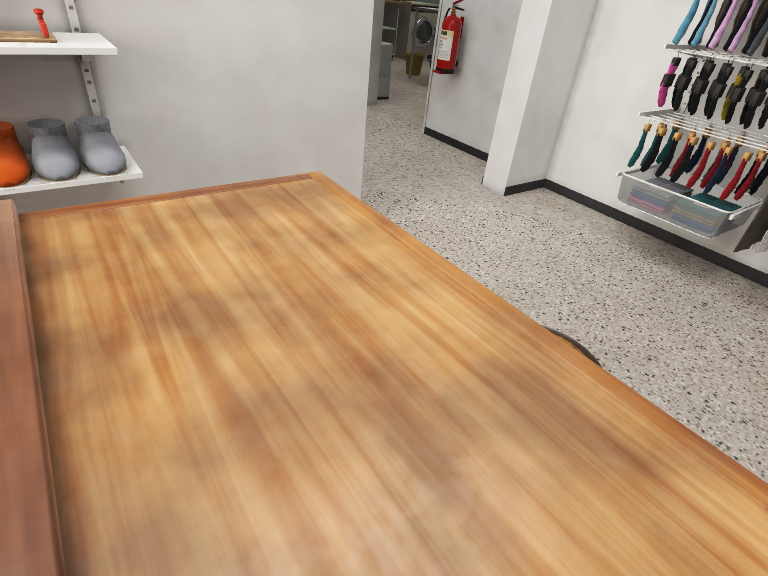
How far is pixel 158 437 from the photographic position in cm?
42.8

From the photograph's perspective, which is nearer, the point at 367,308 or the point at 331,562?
the point at 331,562

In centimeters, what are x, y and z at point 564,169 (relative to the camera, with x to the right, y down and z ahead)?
(122.0, -80.1, 311.4)

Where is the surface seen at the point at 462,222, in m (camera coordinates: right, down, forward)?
(0.453, -0.378, 2.659)

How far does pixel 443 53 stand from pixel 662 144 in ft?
5.747

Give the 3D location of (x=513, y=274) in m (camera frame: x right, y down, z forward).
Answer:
(0.624, -0.065, 2.220)

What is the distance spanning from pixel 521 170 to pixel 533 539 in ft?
9.663

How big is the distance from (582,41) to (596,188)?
87.8 cm

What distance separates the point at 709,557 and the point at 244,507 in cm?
38.7

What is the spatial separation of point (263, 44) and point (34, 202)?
984 mm

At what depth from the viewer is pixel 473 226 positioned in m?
2.627

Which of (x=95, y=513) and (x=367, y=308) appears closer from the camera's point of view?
(x=95, y=513)

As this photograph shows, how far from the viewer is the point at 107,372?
0.488 metres

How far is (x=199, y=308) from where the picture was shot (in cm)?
59.1

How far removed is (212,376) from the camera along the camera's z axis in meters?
0.497

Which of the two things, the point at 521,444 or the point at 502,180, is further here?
the point at 502,180

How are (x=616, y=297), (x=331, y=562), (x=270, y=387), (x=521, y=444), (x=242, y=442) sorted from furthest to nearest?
(x=616, y=297) → (x=270, y=387) → (x=521, y=444) → (x=242, y=442) → (x=331, y=562)

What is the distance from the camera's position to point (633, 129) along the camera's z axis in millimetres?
2684

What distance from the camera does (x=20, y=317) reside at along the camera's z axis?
1.657ft

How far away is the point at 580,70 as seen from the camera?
2.850 metres

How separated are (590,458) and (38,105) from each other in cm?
179.2

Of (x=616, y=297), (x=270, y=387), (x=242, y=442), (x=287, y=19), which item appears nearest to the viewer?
(x=242, y=442)

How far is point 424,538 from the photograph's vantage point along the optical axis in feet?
1.222
